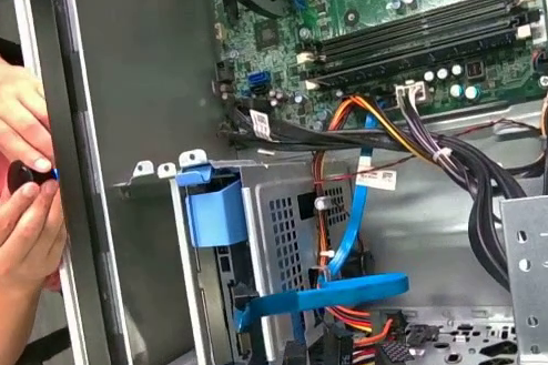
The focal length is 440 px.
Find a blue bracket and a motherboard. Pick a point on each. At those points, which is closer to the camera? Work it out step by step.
Blue bracket: pixel (347, 292), depth ≈ 17.7 cm
Motherboard: pixel (424, 9), depth ≈ 29.8 cm
Comparison: 17.7 < 29.8
Answer: blue bracket
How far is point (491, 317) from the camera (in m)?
0.312
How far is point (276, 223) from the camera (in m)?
0.240
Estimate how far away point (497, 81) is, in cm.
28.2
